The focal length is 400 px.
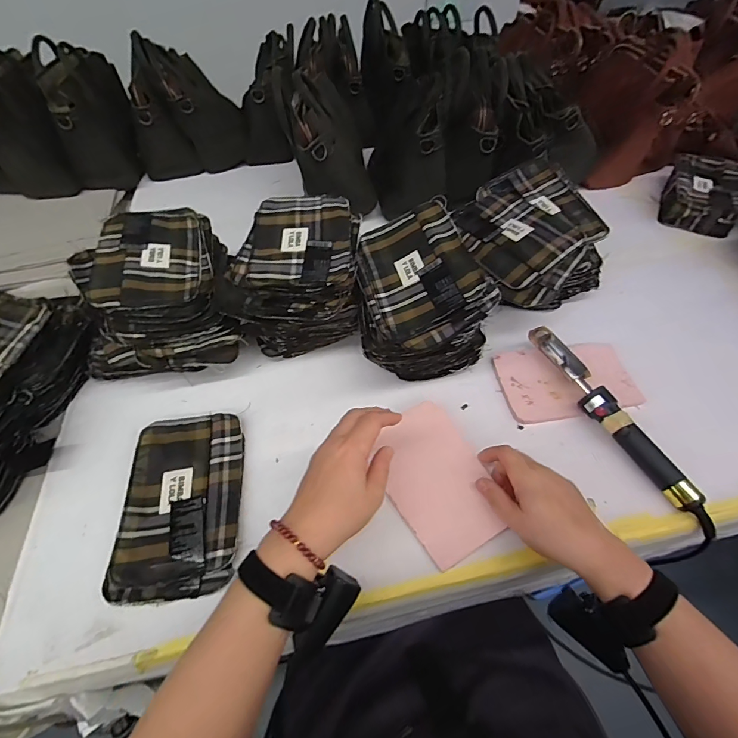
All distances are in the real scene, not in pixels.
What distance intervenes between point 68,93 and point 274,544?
0.937 meters

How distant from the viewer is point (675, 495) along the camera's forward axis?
1.461ft

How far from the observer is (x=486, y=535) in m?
0.423

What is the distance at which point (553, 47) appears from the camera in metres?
0.916

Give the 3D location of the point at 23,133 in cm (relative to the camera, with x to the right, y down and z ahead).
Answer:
(-67.5, -46.1, 77.8)

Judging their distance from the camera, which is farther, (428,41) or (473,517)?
(428,41)

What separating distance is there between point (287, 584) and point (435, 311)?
31.5 cm

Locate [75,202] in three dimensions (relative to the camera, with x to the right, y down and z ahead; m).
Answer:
(-0.640, -0.363, 0.867)

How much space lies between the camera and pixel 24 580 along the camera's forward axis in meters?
0.419

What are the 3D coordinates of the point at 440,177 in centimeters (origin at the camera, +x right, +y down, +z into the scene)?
(13.1, -34.8, 72.5)

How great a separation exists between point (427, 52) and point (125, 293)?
882mm

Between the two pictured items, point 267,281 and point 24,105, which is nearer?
point 267,281

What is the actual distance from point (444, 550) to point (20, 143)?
1.044m

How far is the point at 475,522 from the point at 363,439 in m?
0.174

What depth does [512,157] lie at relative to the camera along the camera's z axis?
2.286 feet

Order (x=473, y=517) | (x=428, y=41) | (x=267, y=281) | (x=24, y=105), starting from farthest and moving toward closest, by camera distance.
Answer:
(x=428, y=41) → (x=24, y=105) → (x=267, y=281) → (x=473, y=517)

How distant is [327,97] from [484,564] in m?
0.845

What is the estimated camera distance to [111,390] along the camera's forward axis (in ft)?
1.857

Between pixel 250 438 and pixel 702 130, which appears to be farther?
pixel 702 130

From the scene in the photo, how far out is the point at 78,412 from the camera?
21.53 inches

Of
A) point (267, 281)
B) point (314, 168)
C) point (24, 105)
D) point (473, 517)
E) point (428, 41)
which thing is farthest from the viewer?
point (428, 41)

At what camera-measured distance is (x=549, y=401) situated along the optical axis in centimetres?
53.0

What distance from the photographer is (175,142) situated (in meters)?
0.857
